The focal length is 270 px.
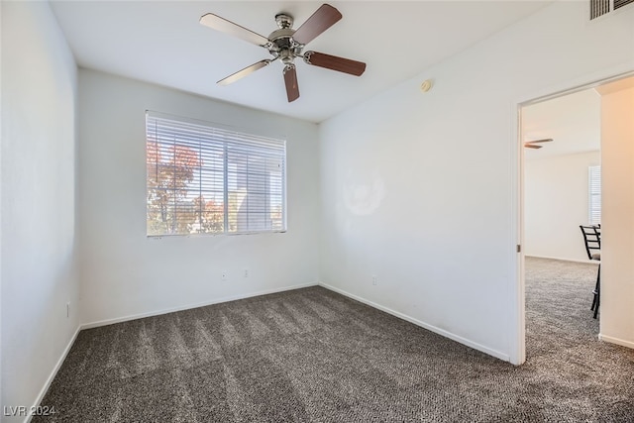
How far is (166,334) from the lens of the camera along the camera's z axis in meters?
2.81

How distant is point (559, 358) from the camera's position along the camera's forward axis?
2305mm

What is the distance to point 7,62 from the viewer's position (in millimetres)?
1422

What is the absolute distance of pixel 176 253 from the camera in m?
3.45

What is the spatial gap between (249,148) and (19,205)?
2.73 meters

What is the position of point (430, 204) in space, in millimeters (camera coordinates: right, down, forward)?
(1201, -73, 2906)

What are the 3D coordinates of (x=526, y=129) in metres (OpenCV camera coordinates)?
(3.68, -1.44, 4.82)

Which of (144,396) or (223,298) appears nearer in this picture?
(144,396)

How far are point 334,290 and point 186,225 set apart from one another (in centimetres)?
235

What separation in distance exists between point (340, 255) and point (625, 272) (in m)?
3.01

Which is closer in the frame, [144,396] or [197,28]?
[144,396]

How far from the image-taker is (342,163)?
13.6 ft

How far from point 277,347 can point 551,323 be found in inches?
116

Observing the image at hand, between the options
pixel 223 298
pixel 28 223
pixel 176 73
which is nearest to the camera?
pixel 28 223

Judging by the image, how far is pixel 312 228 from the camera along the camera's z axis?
15.2 feet

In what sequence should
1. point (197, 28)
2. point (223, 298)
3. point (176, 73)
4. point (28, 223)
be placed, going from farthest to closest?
point (223, 298), point (176, 73), point (197, 28), point (28, 223)

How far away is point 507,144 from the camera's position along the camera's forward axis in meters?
2.26

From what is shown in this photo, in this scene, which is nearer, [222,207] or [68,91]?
[68,91]

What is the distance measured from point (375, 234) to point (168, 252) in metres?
2.62

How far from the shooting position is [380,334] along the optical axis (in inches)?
110

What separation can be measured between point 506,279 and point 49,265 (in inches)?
139

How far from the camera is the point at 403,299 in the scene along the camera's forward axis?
3209 millimetres

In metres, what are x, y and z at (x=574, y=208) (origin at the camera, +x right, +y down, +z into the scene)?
(6.23, -0.07, 6.65)
